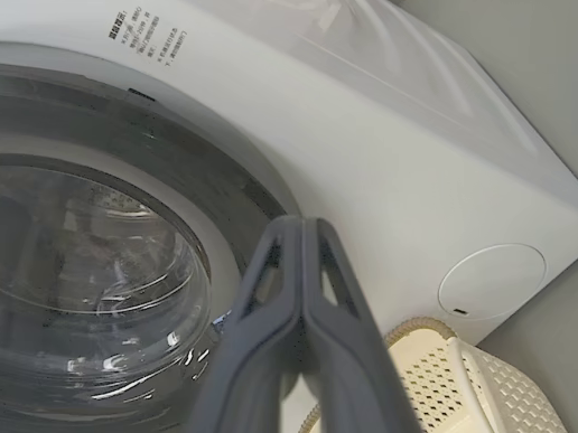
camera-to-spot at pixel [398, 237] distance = 482mm.
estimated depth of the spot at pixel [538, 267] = 521mm.
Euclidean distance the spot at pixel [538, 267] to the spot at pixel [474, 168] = 147mm.
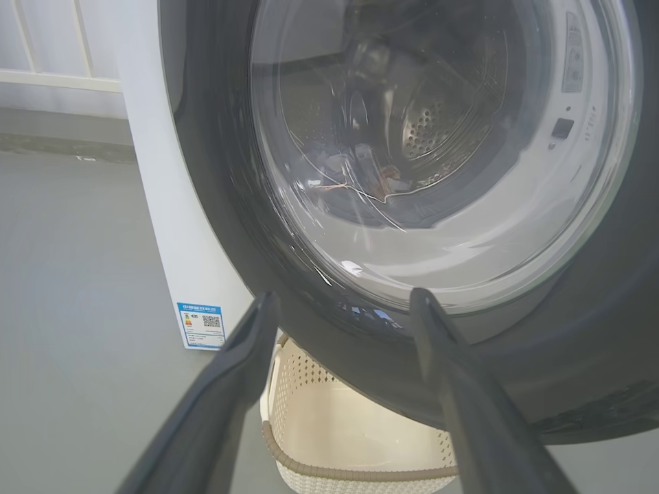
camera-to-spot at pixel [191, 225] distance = 440mm.
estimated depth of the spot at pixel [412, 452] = 499mm.
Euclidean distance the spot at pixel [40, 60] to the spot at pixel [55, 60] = 45mm.
